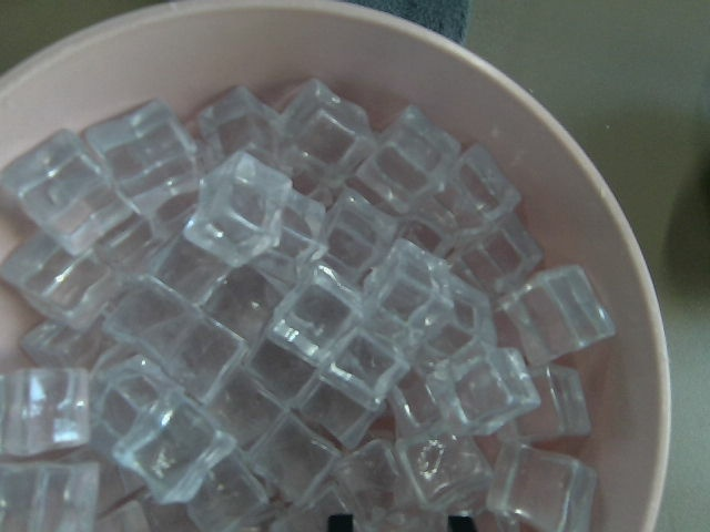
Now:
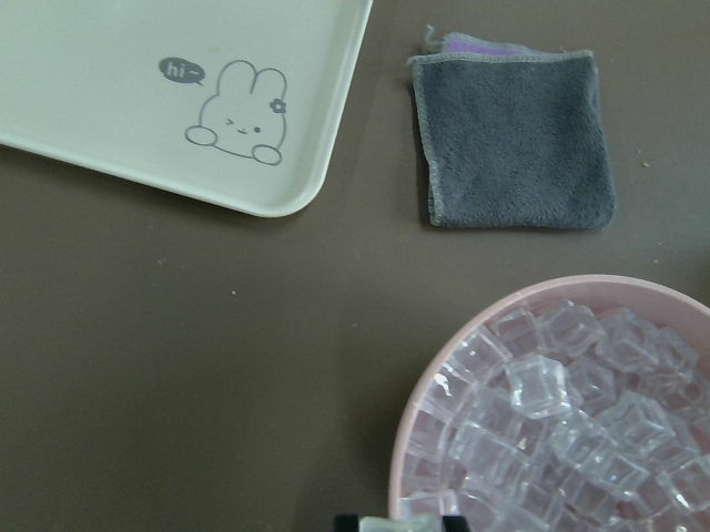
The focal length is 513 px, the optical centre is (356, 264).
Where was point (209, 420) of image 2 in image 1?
out of view
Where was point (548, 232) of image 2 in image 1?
hidden
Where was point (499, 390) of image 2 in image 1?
[178, 226]
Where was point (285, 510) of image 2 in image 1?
out of view
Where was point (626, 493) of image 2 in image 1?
[381, 402]
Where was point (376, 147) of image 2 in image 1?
out of view
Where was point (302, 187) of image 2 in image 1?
out of view
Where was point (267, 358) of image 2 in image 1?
out of view
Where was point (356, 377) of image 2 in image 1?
hidden
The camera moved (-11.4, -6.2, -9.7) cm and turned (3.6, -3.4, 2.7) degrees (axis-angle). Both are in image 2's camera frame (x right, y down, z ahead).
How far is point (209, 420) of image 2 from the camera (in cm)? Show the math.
Match in image 1: out of view, so can't triangulate
Estimated depth ≈ 29.6 cm
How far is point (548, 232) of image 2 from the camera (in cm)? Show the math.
Match in image 1: hidden, so can't triangulate
Estimated depth ≈ 33.9 cm
